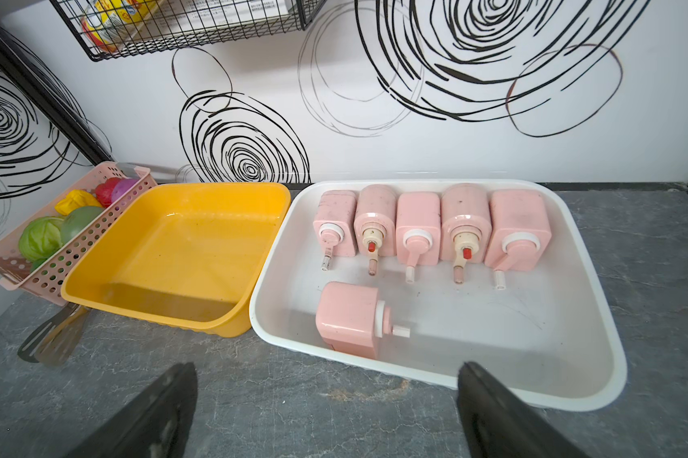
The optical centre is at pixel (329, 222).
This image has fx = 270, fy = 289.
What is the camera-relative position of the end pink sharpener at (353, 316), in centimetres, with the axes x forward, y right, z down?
(28.2, 2.9, 9.2)
